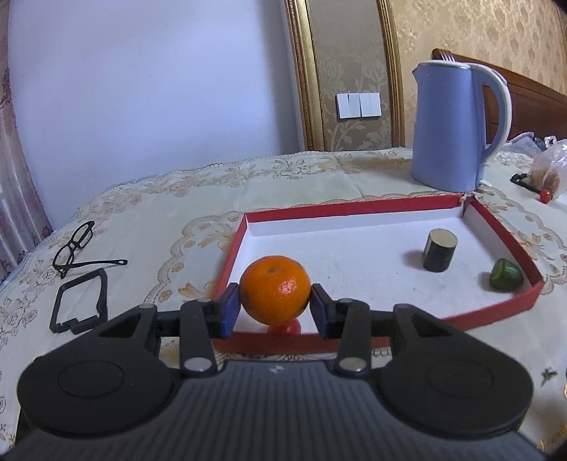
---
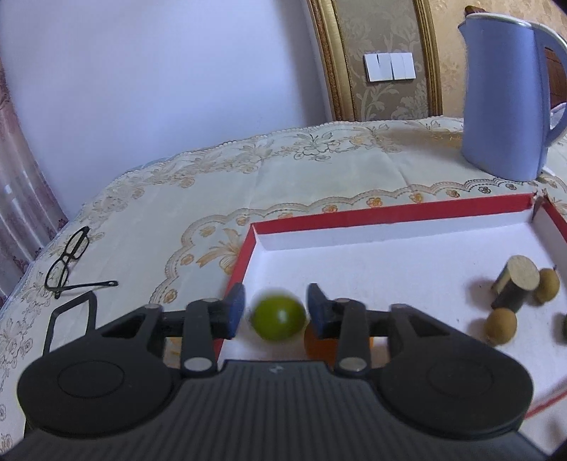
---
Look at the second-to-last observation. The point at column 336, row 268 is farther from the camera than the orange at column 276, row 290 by 142 mm.
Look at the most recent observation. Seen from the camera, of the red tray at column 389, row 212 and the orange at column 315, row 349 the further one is the red tray.
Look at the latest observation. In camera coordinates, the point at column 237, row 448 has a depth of 35 mm.
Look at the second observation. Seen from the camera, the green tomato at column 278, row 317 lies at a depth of 137 mm.
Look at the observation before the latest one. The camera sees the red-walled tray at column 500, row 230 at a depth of 234 mm.
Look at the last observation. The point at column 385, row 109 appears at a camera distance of 744 mm.
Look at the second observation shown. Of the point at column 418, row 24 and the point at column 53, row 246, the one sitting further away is the point at column 418, row 24.
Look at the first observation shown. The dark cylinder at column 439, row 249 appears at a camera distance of 228 mm.
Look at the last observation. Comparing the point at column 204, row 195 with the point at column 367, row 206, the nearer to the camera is the point at column 367, row 206.
